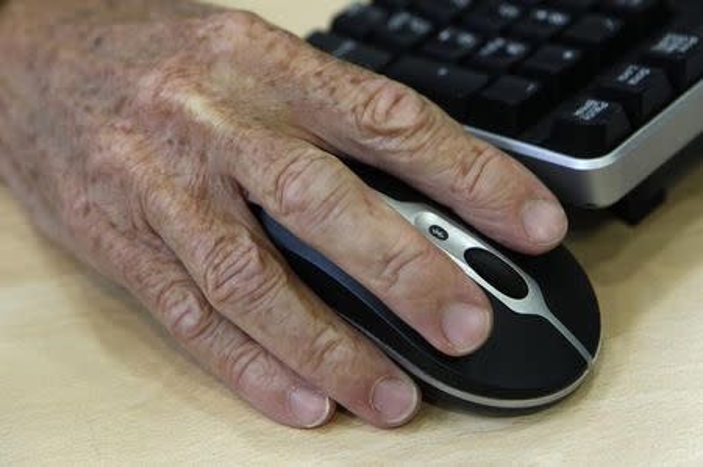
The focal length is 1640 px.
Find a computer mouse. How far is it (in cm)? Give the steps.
Pixel: (513, 288)
Edges: (256, 213), (594, 360)
Apparent size = √((594 − 256)² + (360 − 213)²) = 369 px
Real size ≈ 9.3 cm
Depth = focal length × real size / apparent size = 1640 × 9.3 / 369 = 41.3 cm
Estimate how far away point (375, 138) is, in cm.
43.4
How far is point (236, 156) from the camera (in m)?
0.438
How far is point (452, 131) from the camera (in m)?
0.434
